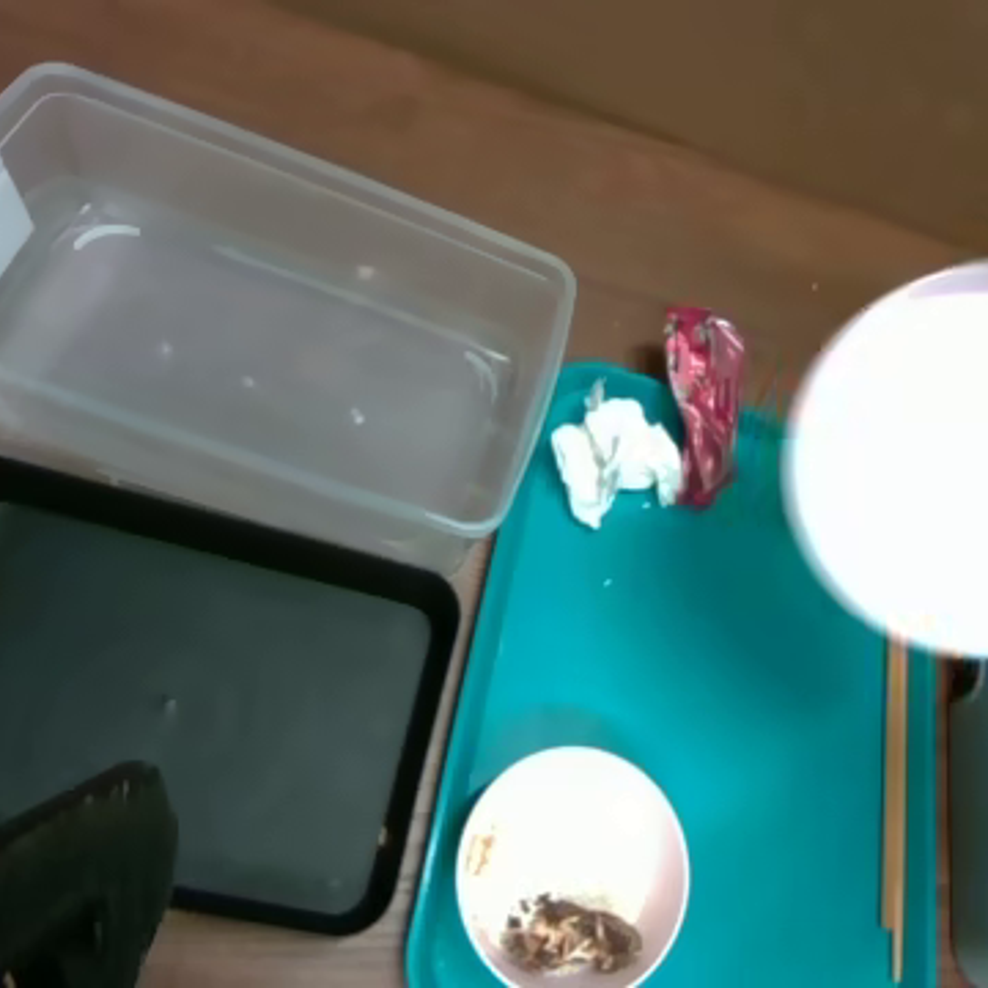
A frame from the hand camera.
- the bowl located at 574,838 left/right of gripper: left
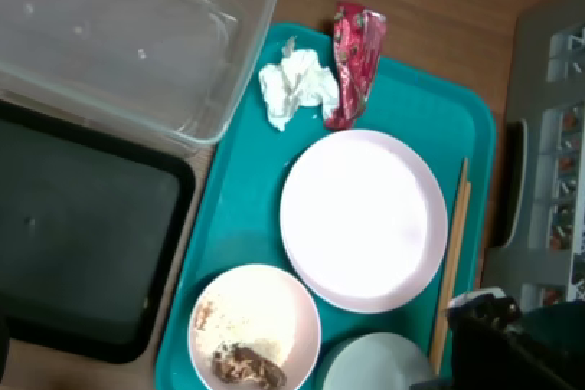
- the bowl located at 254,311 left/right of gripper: right
